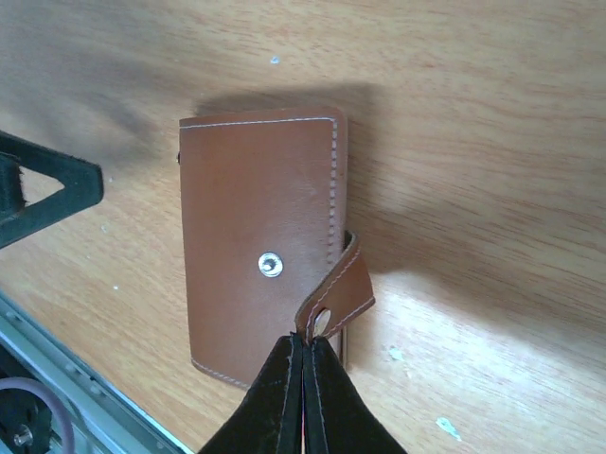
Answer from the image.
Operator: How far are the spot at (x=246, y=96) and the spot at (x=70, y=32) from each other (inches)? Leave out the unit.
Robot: 5
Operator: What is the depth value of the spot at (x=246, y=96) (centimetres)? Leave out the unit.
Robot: 15
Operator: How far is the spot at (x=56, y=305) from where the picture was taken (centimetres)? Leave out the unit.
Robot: 24
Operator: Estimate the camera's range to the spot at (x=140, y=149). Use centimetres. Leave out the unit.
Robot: 18
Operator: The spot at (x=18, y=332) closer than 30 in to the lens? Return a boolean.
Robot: True
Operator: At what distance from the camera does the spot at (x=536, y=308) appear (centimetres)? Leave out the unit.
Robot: 11
